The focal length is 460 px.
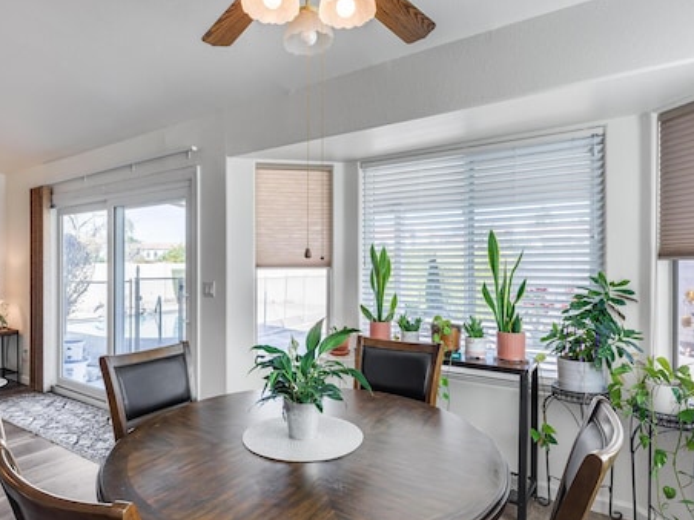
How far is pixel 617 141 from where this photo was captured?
2.51 meters

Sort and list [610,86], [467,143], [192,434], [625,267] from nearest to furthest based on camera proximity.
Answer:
[192,434] → [610,86] → [625,267] → [467,143]

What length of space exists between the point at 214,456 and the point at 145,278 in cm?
305

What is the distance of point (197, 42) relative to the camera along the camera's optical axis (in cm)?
249

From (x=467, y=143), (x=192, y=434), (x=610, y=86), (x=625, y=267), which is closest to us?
(x=192, y=434)

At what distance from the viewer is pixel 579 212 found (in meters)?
2.64

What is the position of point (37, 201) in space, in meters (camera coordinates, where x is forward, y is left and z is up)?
(4.55, 3.24, 0.61)

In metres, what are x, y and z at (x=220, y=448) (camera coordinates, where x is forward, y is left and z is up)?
(1.33, 0.39, -0.57)

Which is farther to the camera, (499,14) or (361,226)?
(361,226)

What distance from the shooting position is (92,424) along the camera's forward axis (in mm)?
3580

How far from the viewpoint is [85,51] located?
8.71 ft

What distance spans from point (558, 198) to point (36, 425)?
419cm

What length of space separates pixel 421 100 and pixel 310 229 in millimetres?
1250

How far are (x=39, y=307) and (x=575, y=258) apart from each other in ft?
15.9

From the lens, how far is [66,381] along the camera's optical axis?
445 centimetres

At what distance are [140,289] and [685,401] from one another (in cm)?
385

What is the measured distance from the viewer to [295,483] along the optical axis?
3.73ft

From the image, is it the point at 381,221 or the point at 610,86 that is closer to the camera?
the point at 610,86

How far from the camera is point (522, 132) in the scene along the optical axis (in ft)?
9.00

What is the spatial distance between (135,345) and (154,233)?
1.05 m

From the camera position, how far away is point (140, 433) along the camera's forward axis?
1438 mm

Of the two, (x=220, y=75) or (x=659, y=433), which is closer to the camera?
(x=659, y=433)

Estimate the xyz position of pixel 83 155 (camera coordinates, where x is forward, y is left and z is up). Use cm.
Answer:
(424, 254, 100)
